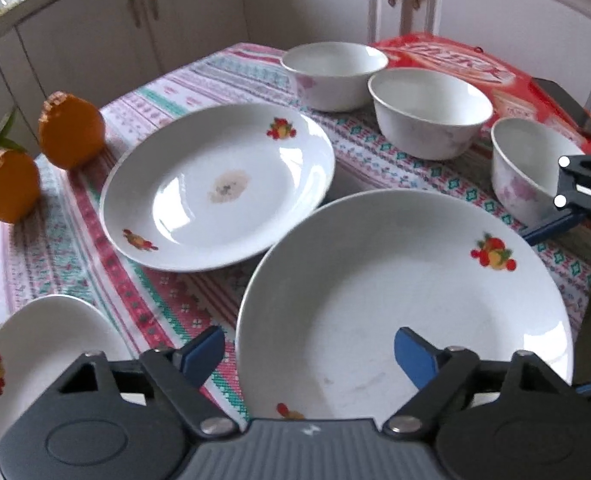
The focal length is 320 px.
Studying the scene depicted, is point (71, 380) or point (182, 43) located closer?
point (71, 380)

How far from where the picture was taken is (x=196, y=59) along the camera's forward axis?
0.957m

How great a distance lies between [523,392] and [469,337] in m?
0.112

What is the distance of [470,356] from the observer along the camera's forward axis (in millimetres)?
91

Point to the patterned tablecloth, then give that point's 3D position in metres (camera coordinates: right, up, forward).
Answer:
(113, 268), at (-0.139, -0.020, 0.214)

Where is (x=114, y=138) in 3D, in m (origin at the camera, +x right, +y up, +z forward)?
(-0.222, 0.126, 0.331)

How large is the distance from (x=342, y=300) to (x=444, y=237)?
0.249 feet

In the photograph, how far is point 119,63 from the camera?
764mm

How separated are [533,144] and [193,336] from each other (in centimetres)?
31.1

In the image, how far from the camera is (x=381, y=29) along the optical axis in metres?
0.688

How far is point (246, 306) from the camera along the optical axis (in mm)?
151

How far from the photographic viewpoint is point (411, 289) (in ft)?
0.598

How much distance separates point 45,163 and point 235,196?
1.051 ft

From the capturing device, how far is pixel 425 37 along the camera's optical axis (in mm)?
511

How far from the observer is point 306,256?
17.9cm

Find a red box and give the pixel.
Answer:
(487,66)

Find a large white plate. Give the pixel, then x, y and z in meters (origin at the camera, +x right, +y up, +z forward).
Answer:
[401,294], at (0.063, -0.032, 0.182)

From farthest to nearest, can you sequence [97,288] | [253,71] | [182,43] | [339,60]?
[182,43], [253,71], [339,60], [97,288]

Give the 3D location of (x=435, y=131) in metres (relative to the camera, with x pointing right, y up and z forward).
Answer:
(0.102, 0.082, 0.212)

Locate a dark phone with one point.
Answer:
(568, 105)

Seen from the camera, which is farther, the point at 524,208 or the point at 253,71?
the point at 253,71
